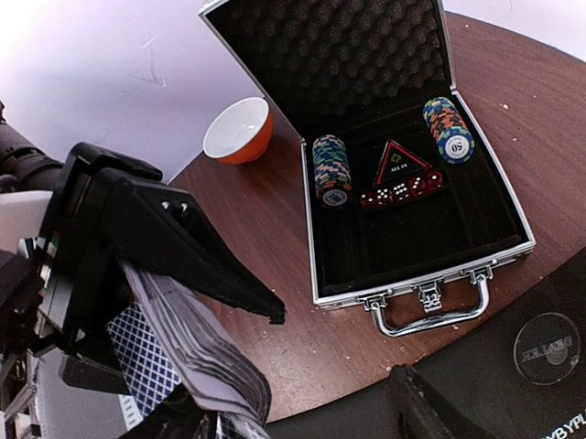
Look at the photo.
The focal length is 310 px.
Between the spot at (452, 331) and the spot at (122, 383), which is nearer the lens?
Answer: spot at (122, 383)
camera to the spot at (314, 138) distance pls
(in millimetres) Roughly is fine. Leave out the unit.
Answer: 370
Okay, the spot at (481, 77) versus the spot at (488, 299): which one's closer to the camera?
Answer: spot at (488, 299)
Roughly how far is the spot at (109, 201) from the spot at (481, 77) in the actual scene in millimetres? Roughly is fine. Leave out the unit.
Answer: 445
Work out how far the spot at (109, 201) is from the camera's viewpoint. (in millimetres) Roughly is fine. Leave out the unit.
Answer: 93
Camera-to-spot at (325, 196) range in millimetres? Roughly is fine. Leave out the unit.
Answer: 328
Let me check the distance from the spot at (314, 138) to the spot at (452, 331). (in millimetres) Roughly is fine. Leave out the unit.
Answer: 263
